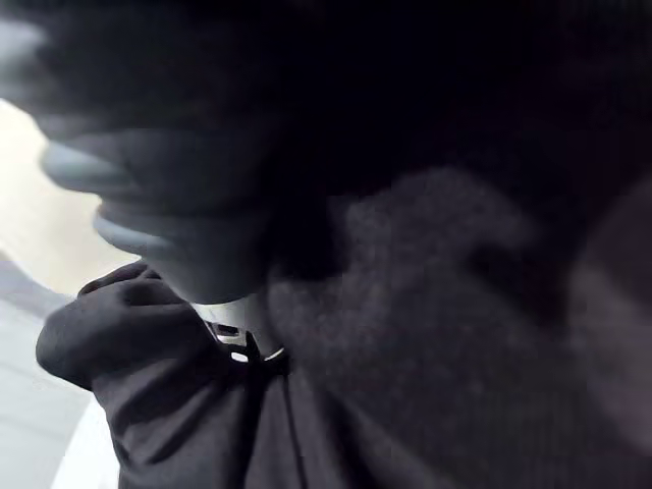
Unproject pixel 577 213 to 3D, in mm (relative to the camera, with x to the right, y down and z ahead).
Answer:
(65, -10, 77)

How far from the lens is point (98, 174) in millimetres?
57

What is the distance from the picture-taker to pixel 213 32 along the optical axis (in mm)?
43

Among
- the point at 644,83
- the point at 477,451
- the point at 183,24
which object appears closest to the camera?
the point at 183,24

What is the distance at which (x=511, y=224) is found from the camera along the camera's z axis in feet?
0.284

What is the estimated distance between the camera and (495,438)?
0.277 feet

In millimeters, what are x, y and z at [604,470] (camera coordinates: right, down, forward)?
(70, 53, 74)

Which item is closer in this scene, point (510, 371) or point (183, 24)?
point (183, 24)

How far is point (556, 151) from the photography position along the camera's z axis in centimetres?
7.6

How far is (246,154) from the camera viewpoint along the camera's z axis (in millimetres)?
62

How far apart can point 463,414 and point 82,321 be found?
0.121m

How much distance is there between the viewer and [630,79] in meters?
0.067

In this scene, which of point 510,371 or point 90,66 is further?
point 510,371

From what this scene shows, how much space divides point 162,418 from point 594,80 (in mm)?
142

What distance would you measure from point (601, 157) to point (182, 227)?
9.9 cm

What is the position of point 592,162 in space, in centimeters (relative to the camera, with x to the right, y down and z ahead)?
(6.5, -2.2, 7.3)

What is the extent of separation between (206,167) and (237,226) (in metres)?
0.017

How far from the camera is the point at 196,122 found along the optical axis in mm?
57

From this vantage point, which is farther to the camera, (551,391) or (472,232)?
(472,232)

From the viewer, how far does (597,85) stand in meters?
0.069

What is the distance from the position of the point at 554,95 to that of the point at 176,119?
0.085 metres

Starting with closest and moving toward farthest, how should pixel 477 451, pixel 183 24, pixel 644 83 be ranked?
pixel 183 24 < pixel 644 83 < pixel 477 451
